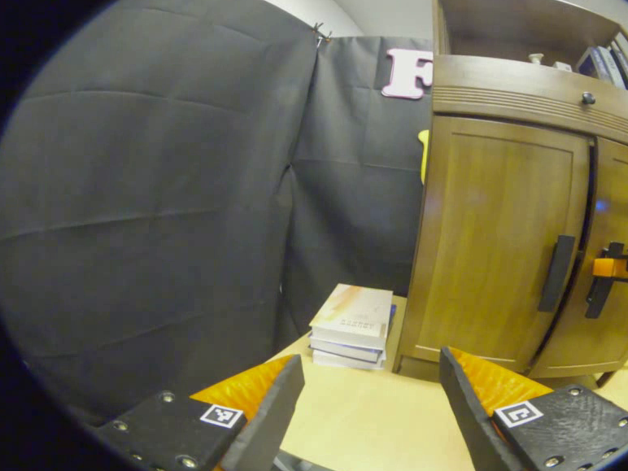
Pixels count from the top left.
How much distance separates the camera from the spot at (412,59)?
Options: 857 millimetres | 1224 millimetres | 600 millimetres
857 millimetres
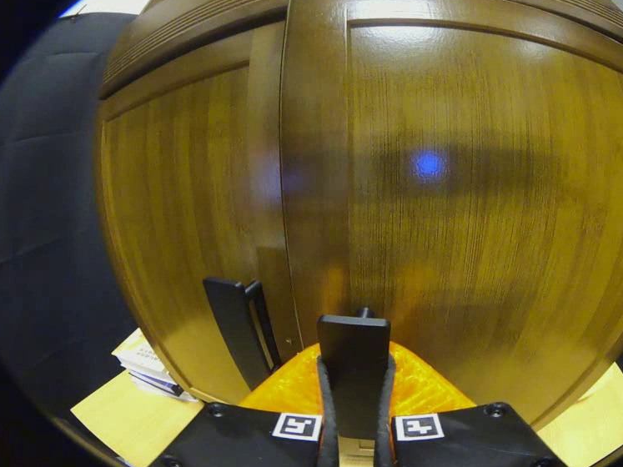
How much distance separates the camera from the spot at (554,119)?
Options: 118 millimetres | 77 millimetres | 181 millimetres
77 millimetres
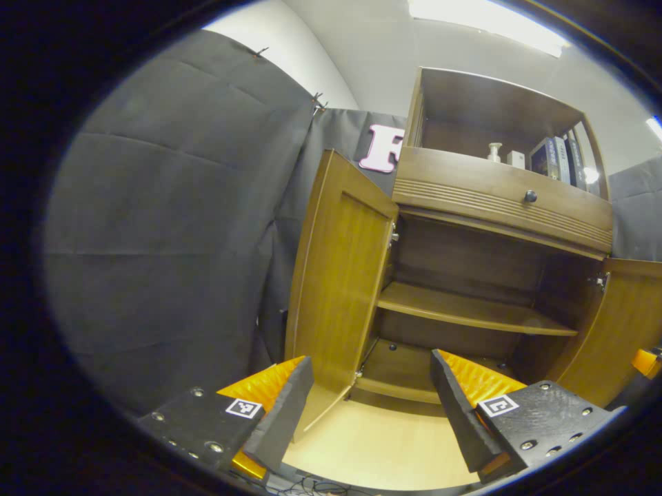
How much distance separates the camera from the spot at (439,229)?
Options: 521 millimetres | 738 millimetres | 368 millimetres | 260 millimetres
738 millimetres
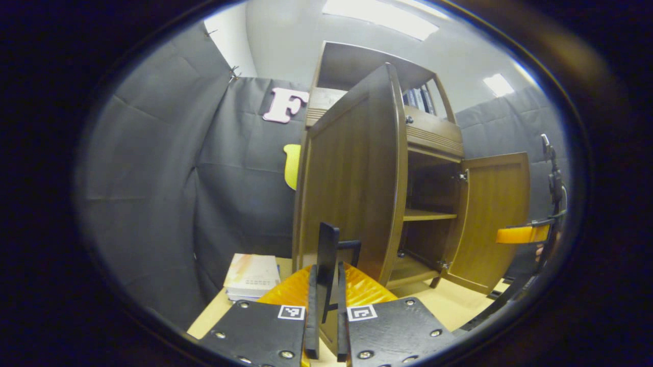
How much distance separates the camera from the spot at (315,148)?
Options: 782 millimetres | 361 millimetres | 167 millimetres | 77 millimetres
361 millimetres
